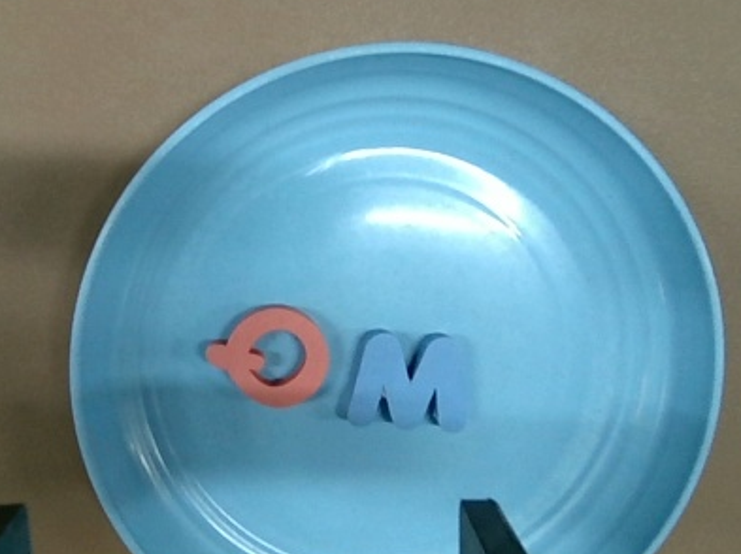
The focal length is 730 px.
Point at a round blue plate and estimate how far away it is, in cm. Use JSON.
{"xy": [630, 260], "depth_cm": 23.4}
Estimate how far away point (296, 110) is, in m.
0.225
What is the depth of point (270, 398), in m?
0.234
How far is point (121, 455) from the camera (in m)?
0.228
